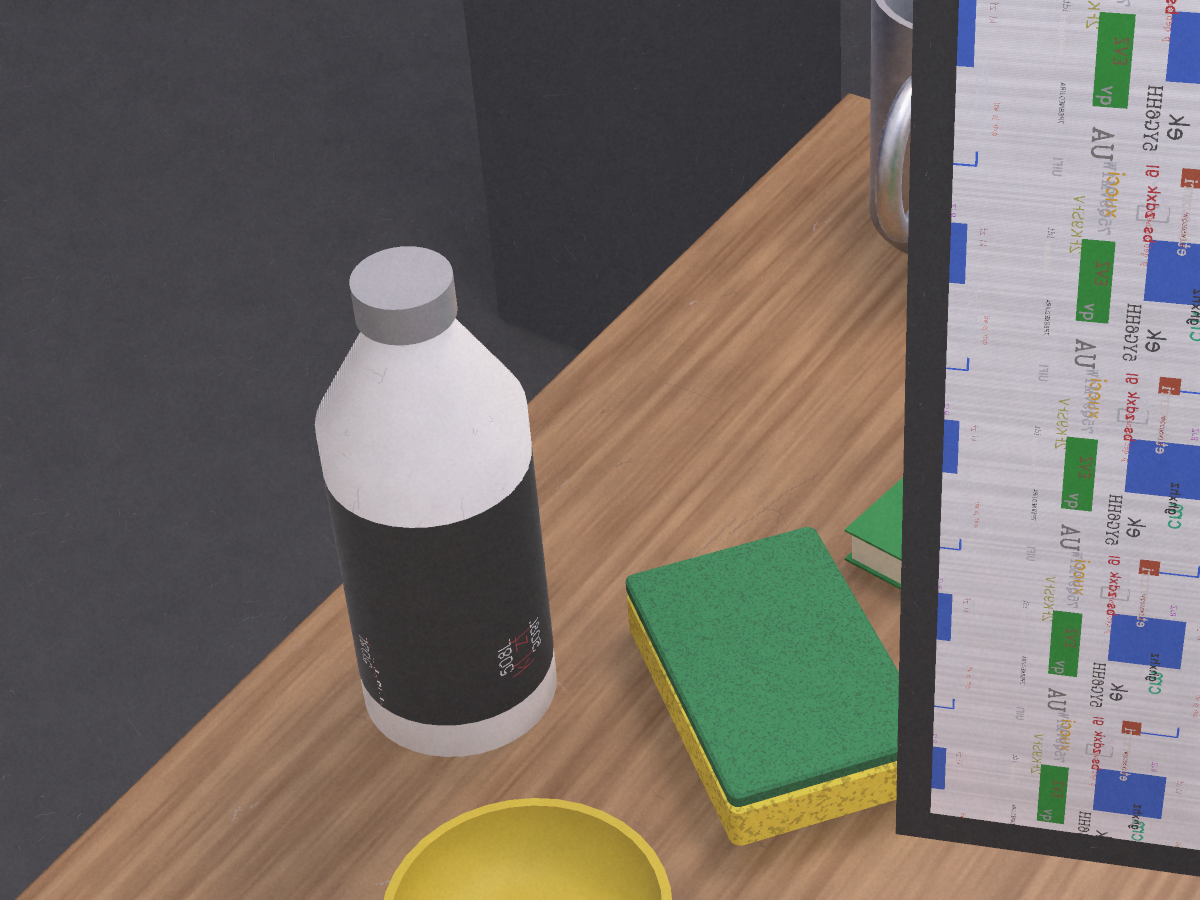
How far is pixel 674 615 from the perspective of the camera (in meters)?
0.82

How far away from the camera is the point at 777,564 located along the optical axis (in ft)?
2.73

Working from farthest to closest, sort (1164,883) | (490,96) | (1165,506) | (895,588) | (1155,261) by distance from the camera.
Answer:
(490,96), (895,588), (1164,883), (1165,506), (1155,261)

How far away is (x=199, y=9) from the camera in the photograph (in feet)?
9.03

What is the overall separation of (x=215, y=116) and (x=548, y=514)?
1.77 m

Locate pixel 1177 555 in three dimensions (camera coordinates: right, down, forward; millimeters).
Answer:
(131, 24, 572)

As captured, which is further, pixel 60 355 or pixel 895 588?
pixel 60 355

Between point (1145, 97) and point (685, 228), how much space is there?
1701 millimetres

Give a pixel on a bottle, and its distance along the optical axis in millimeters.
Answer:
(435,517), 743 millimeters

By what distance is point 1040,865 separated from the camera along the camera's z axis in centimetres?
76.4

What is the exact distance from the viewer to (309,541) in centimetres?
209.9

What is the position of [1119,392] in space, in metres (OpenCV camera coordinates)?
(0.113, -0.012, 0.545)

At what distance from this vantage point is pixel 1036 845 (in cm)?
64.9

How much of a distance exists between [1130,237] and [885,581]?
1.160 feet

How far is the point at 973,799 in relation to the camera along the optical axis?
2.109ft

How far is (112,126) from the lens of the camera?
8.497ft

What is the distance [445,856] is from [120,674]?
4.200ft

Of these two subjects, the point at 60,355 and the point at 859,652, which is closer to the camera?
the point at 859,652
